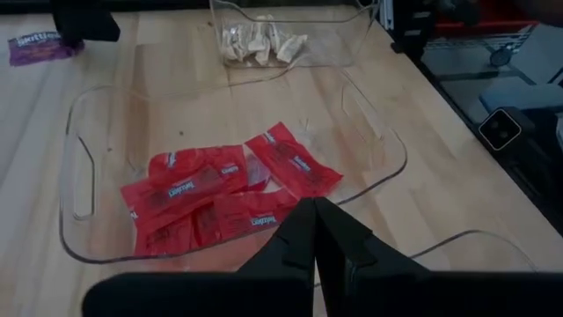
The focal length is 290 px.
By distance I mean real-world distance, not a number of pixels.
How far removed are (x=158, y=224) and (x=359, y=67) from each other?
1.307ft

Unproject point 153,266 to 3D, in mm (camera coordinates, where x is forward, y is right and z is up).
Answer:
(261, -120, -97)

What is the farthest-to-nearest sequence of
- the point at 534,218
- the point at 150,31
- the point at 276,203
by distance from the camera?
the point at 150,31, the point at 534,218, the point at 276,203

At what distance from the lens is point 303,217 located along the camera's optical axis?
0.282 ft

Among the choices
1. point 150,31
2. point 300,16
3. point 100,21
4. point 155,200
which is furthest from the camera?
point 300,16

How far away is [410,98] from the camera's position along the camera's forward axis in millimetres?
446

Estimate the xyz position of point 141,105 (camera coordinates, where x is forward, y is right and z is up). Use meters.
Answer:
(0.387, -0.194, 0.076)

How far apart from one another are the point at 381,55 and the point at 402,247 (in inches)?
14.21

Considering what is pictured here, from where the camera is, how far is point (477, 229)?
315 millimetres

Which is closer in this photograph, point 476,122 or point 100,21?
point 100,21

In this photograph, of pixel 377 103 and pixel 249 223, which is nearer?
pixel 249 223

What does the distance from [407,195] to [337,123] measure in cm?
13.2

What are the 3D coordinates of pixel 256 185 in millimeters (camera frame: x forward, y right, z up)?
(307, -29, -26)

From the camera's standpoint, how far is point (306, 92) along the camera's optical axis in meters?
0.433

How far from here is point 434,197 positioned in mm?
336

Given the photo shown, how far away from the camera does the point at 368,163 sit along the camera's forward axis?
14.12 inches

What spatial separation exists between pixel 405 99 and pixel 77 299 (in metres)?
0.471

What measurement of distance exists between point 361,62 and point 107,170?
1.380 feet

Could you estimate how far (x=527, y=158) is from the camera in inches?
14.47

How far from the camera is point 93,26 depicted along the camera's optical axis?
1.216 ft

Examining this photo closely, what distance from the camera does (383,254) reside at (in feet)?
0.210

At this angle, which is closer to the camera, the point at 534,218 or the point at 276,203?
the point at 276,203
